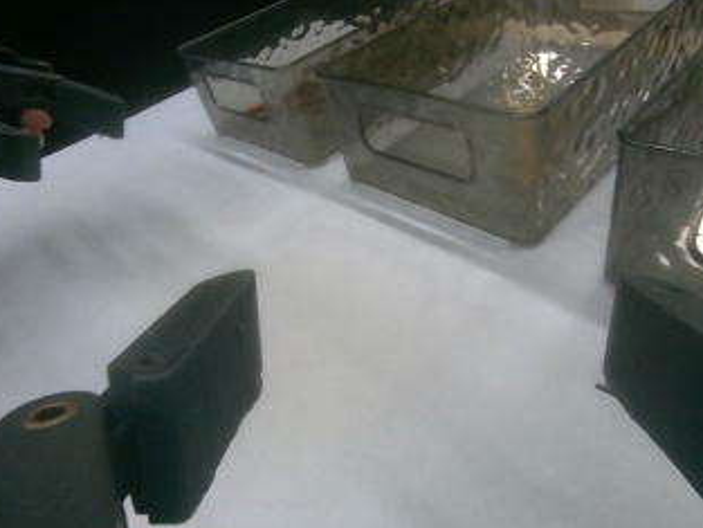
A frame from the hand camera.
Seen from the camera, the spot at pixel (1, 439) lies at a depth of six centimetres.
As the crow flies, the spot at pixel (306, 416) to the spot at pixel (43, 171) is forty-one centimetres.
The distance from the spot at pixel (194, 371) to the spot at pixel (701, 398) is seven centimetres.
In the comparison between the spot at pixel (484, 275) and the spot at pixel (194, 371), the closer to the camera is the spot at pixel (194, 371).
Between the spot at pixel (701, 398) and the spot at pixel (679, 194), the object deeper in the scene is the spot at pixel (679, 194).
